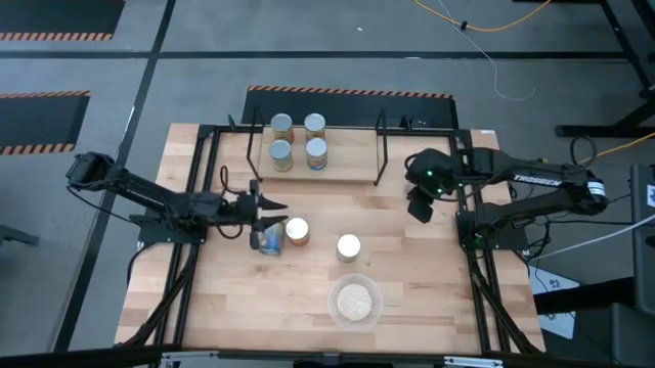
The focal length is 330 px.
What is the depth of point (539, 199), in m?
0.798
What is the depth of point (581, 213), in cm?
71.4
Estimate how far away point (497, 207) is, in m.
0.898
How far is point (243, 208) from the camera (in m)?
0.773
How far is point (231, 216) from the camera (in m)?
0.817
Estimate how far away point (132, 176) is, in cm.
75.5
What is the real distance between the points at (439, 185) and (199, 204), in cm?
56.6
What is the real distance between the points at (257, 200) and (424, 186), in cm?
42.9
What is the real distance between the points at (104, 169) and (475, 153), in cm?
85.0
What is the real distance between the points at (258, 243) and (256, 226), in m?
0.048
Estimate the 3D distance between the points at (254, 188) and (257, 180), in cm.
2.5
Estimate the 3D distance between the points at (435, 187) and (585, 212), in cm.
31.7
